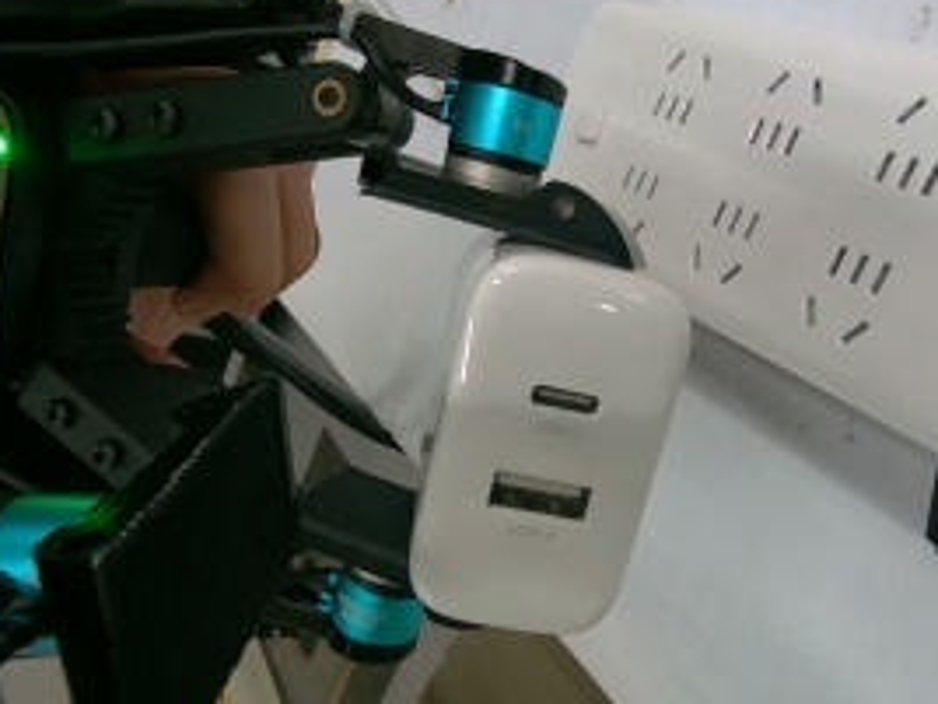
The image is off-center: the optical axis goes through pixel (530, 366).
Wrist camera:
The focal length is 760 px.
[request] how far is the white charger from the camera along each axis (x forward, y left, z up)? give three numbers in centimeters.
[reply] 7.6, -0.4, 0.3
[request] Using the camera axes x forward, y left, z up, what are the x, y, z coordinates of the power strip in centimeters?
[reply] 17.9, -9.2, 3.6
